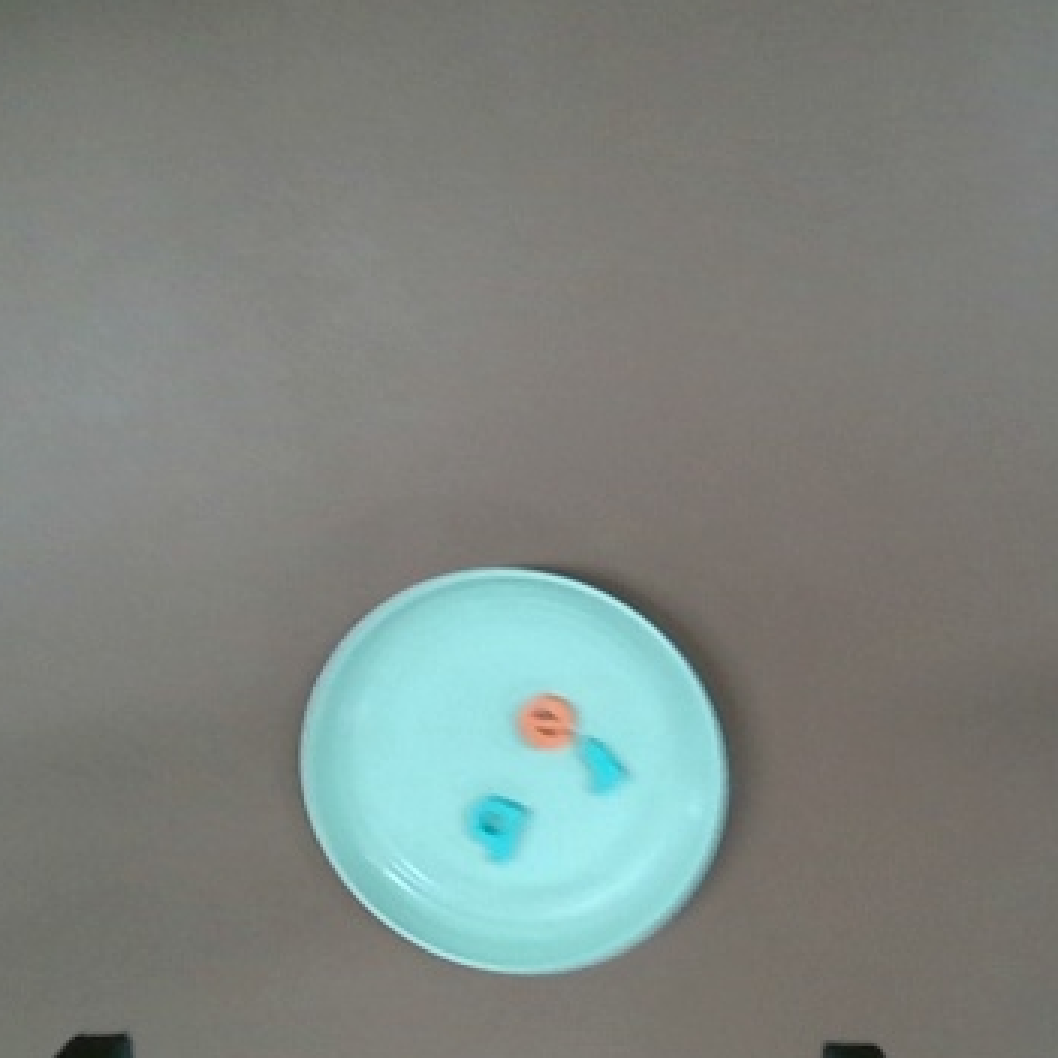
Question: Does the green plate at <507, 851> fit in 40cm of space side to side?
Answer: yes

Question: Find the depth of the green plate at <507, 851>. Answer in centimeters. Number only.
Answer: 56.9

